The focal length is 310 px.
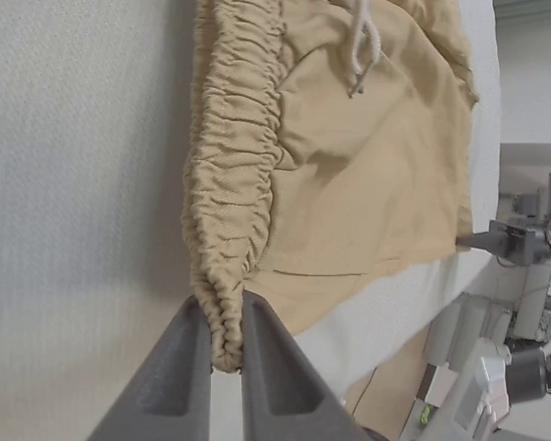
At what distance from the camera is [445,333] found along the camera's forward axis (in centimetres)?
224.6

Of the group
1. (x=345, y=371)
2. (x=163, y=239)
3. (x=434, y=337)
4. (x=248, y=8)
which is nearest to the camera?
(x=248, y=8)

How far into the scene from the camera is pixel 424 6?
8.46 inches

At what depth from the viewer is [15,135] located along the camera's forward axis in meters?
0.065

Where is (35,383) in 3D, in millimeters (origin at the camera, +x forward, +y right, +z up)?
(86, -78, -63)

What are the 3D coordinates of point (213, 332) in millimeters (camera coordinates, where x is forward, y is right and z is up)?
(79, -15, -29)

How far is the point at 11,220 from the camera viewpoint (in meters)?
0.071

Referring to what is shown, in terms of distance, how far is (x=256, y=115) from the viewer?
0.309 feet

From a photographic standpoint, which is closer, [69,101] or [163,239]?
[69,101]

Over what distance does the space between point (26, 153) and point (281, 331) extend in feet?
0.277

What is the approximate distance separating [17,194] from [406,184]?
0.246m

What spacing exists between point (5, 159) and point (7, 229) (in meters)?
0.021

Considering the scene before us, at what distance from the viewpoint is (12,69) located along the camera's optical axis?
5.9cm

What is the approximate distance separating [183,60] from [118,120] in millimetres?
34

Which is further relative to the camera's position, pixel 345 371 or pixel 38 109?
pixel 345 371

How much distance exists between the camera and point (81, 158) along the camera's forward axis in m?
0.082

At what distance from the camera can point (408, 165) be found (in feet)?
0.778

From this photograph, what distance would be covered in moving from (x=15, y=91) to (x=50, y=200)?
34 millimetres

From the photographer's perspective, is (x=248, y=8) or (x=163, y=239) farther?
(x=163, y=239)

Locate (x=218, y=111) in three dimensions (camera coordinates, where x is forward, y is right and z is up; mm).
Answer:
(86, -16, 32)

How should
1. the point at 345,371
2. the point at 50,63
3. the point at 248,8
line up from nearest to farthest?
1. the point at 50,63
2. the point at 248,8
3. the point at 345,371

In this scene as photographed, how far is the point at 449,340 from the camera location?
2222mm

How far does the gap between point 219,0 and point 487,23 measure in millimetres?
1022
